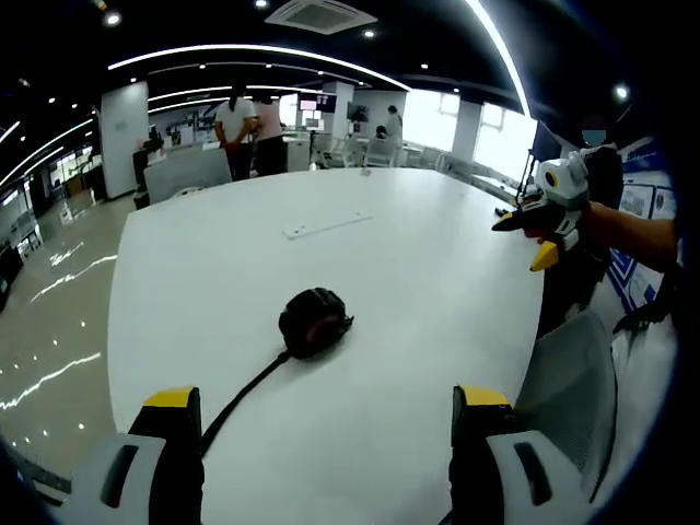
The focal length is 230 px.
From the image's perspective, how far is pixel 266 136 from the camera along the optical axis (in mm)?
2540

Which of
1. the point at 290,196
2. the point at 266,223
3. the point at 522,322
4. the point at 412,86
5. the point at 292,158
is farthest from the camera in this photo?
the point at 412,86

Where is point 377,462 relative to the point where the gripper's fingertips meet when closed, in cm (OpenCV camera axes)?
(4.2, 14.6, 7.8)

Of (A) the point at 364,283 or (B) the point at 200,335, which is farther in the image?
(A) the point at 364,283

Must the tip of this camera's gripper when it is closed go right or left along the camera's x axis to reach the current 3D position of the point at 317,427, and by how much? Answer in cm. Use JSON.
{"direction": "left", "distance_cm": 2.5}

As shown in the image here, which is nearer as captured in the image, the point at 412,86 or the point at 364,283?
the point at 364,283

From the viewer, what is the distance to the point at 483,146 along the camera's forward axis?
3960 millimetres

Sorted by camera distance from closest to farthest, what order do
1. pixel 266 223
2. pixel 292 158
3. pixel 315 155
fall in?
pixel 266 223 < pixel 292 158 < pixel 315 155

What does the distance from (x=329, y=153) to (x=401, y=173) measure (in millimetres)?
2854

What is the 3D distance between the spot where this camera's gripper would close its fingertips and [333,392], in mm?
170

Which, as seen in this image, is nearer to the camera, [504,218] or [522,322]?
[504,218]

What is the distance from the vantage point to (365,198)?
2.749 feet

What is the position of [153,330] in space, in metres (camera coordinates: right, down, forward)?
(-0.298, 0.088, 0.283)

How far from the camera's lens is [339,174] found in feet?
3.653

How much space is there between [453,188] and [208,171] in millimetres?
1441

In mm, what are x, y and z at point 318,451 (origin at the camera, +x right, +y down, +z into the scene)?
(-20, 191, 201)

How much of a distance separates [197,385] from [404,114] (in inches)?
288.04

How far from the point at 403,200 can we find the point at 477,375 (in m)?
0.764

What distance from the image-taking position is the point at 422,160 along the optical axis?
186.36 inches

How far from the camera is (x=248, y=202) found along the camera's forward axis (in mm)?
708

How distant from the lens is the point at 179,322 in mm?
308

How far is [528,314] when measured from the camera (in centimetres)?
40.8

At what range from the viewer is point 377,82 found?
486.0 centimetres

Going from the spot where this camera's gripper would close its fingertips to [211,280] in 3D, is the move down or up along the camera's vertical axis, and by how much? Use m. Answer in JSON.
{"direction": "up", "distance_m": 0.052}

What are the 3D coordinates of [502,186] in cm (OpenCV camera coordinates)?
(269.9, -147.5, 283.8)

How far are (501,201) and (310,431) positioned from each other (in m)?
1.921

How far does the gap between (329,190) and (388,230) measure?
0.351m
